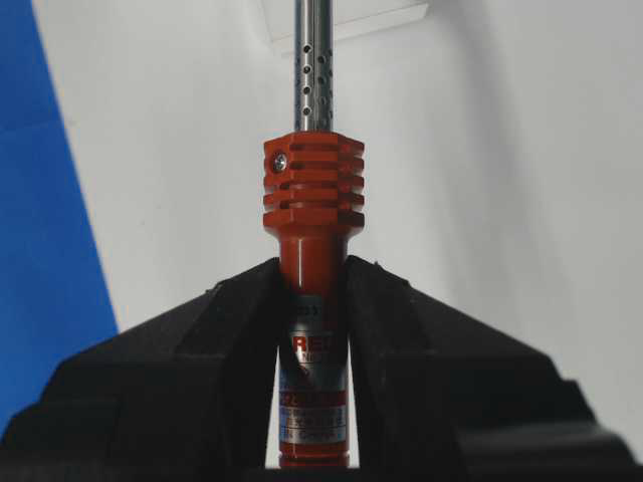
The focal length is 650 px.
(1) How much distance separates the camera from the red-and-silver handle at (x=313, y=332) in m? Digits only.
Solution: 0.146
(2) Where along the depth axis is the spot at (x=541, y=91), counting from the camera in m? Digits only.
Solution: 0.236
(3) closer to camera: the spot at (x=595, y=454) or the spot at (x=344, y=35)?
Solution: spot at (x=595, y=454)
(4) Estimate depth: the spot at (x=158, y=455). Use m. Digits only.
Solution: 0.069
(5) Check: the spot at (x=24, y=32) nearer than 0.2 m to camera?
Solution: No.
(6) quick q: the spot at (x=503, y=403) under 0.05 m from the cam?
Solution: No.
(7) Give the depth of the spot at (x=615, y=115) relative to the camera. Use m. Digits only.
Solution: 0.235
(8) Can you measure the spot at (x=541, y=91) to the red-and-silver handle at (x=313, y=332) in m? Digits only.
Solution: 0.143
